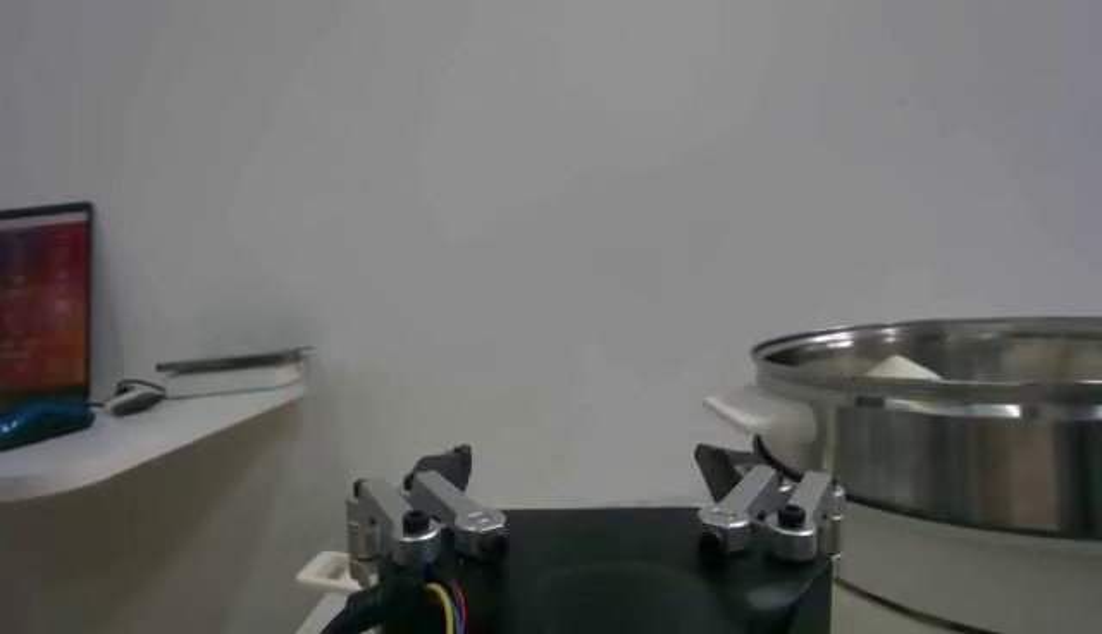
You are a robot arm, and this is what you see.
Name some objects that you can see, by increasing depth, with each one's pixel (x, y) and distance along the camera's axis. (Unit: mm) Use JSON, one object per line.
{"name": "stainless steel steamer pot", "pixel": [985, 424], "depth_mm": 267}
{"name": "blue computer mouse", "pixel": [35, 422], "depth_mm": 453}
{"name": "white book", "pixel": [185, 385], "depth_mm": 619}

